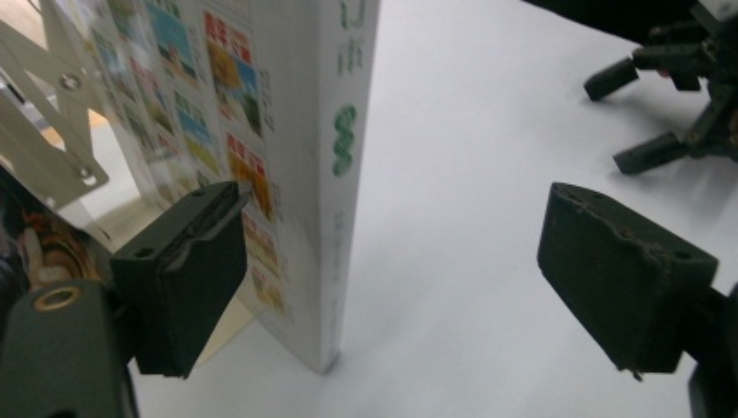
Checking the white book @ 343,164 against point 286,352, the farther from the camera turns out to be point 286,352.
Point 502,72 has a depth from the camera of 382 millimeters.
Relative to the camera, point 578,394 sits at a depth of 198 millimeters.
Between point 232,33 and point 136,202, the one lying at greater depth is point 136,202.
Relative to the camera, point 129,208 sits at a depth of 269 millimeters.
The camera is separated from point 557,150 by 312 millimeters.
